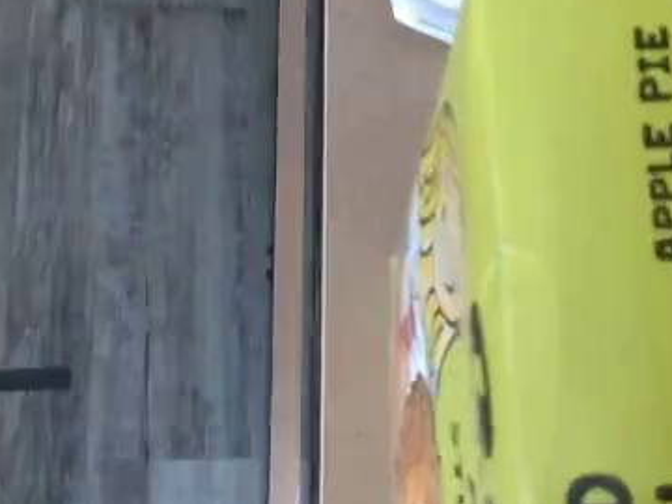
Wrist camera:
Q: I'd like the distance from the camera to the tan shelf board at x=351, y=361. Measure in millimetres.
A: Maybe 271 millimetres.
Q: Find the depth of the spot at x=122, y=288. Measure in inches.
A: About 40 inches.
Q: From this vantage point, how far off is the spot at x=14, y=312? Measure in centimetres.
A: 100 centimetres or so.
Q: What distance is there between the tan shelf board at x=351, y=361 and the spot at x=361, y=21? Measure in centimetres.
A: Approximately 9 centimetres.
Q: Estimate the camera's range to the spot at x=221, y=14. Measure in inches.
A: Close to 43 inches.
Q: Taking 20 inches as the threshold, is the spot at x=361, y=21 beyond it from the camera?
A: Nope.
